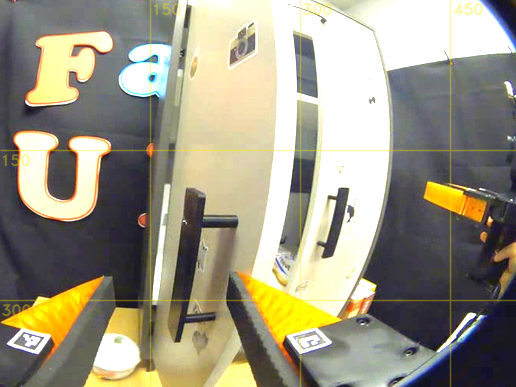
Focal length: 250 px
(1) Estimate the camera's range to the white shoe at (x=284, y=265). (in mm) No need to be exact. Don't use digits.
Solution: five hundred sixty-one millimetres
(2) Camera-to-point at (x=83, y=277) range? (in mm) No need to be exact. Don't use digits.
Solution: six hundred seventy-five millimetres
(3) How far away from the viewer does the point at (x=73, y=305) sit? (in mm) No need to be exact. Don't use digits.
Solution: eighty-eight millimetres
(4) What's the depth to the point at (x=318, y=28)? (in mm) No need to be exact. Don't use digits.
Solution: four hundred sixty millimetres
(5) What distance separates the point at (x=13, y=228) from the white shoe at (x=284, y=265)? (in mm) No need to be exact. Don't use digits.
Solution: eight hundred forty-four millimetres
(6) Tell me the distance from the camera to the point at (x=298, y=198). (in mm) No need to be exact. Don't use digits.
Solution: eight hundred twenty-four millimetres
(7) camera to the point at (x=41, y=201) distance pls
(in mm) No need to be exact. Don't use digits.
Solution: five hundred forty-four millimetres
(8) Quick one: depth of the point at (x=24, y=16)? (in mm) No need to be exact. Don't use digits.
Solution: three hundred twenty-seven millimetres
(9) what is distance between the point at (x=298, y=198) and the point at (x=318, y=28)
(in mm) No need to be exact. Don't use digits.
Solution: five hundred seventy-four millimetres
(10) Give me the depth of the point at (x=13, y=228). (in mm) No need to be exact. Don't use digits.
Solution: five hundred six millimetres
